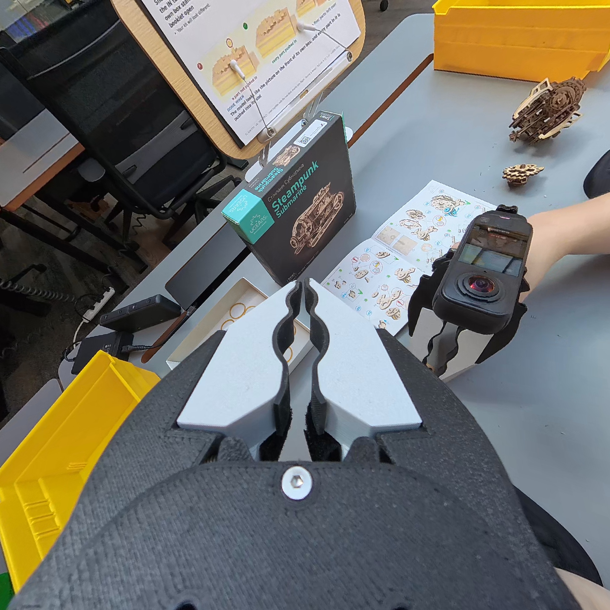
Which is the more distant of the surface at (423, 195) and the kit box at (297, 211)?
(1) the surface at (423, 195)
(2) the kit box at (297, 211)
(1) the surface at (423, 195)
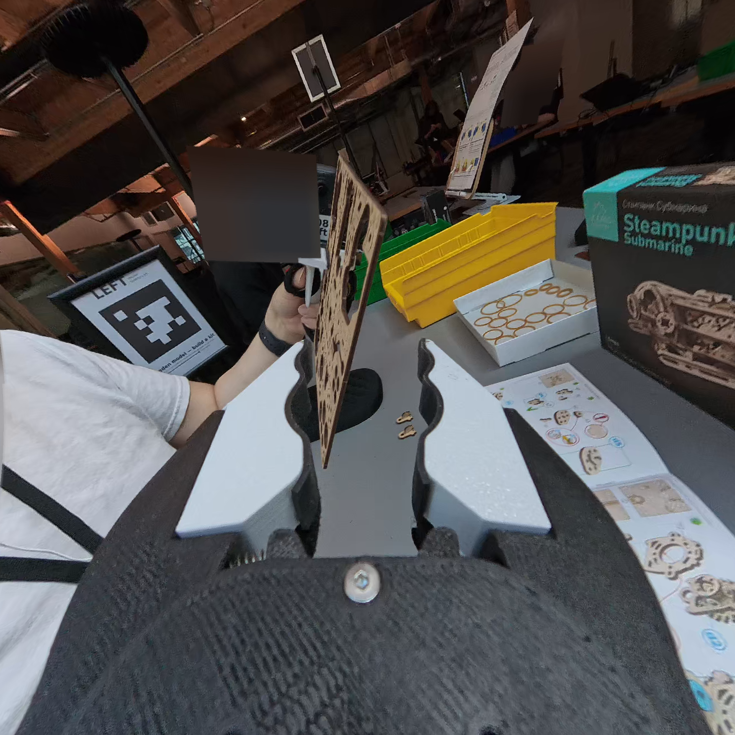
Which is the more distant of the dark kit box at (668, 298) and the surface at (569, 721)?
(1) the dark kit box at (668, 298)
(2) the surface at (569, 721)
(1) the dark kit box at (668, 298)
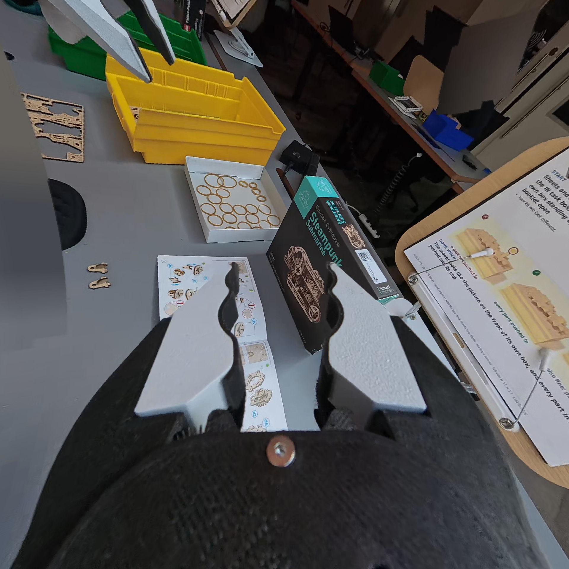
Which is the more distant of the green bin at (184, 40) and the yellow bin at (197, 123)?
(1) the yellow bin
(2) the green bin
(2) the green bin
